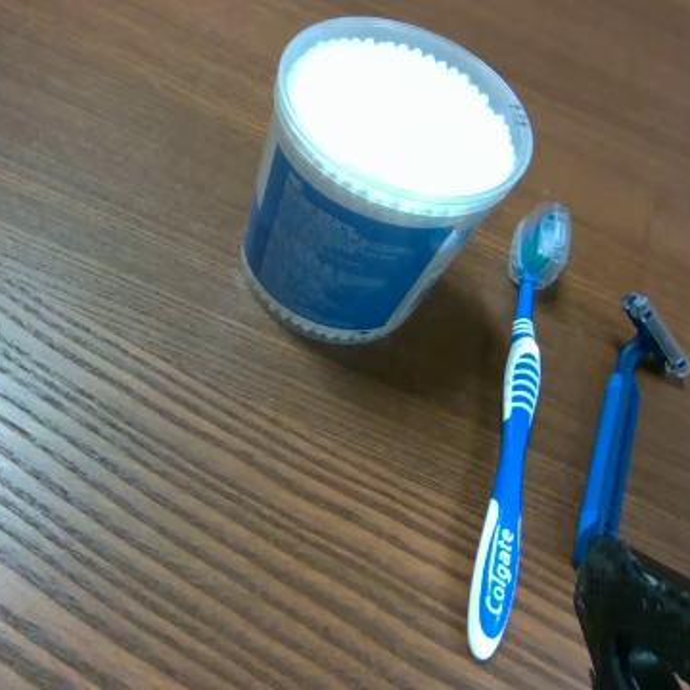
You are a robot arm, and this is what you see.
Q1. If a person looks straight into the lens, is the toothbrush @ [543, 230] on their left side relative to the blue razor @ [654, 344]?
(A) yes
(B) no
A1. (B)

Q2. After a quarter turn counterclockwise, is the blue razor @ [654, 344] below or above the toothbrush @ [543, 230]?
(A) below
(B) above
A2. (B)

